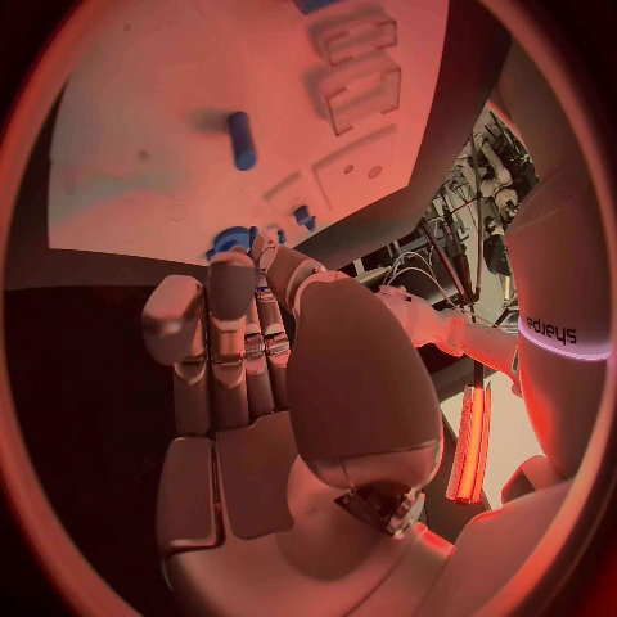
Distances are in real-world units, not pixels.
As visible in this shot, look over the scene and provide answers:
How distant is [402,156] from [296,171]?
17.2 cm

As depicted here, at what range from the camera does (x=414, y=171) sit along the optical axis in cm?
24.6

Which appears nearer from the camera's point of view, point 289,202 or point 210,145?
point 210,145

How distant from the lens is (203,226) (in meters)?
0.191

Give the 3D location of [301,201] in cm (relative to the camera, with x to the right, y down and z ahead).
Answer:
(-0.4, -12.5, 23.5)

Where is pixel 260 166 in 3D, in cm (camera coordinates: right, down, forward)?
(-4.6, -11.7, 15.3)

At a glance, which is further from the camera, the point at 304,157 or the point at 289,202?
the point at 289,202

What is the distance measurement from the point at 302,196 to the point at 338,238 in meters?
0.241

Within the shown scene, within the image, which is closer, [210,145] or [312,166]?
[210,145]

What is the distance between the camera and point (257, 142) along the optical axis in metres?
0.126

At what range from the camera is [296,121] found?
12.1 cm

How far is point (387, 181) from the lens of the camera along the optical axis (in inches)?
10.11

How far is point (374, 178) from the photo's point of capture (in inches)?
9.24

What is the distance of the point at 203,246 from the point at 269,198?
11.3cm

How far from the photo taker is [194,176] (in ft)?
0.412

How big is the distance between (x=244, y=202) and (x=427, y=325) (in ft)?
1.526

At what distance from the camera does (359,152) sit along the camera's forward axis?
0.174 metres

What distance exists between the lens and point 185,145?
0.315 feet

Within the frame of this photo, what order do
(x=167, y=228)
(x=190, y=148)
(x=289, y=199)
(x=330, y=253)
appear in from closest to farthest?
1. (x=190, y=148)
2. (x=167, y=228)
3. (x=289, y=199)
4. (x=330, y=253)

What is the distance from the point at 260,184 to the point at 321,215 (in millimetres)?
147

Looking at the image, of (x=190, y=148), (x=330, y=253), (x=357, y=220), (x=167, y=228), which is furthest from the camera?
(x=330, y=253)

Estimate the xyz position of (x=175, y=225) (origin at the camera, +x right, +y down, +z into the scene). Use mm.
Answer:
(-153, -78, 162)

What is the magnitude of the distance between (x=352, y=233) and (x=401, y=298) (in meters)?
0.192
